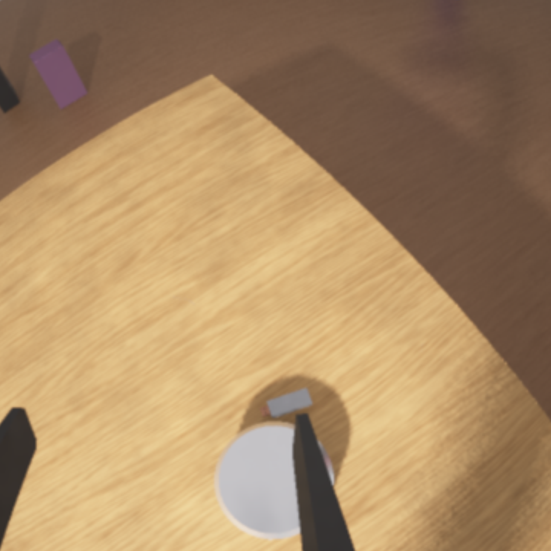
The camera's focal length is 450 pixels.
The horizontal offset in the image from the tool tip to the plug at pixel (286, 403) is 6 cm to the right.
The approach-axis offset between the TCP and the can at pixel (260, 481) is 12 cm.
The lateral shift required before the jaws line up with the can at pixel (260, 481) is 3 cm to the right.
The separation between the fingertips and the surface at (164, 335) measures 29 cm.
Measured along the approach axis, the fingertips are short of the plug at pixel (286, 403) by 18 cm.
